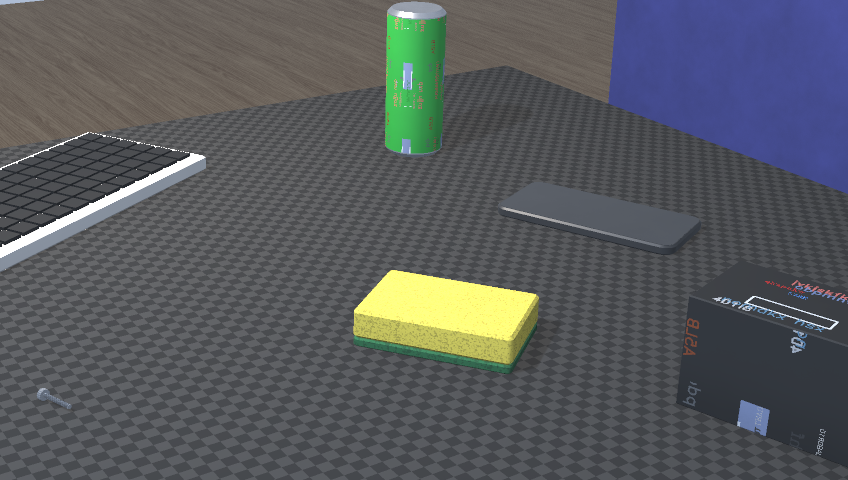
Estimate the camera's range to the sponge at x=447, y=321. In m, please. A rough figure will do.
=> 0.79
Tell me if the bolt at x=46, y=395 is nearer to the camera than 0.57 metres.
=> No
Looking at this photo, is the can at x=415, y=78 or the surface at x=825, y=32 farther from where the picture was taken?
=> surface at x=825, y=32
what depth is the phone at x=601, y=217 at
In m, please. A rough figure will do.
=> 1.01
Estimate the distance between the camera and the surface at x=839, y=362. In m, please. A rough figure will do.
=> 0.68
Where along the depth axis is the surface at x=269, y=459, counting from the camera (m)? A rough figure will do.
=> 0.69
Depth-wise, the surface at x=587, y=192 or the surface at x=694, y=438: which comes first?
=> surface at x=694, y=438
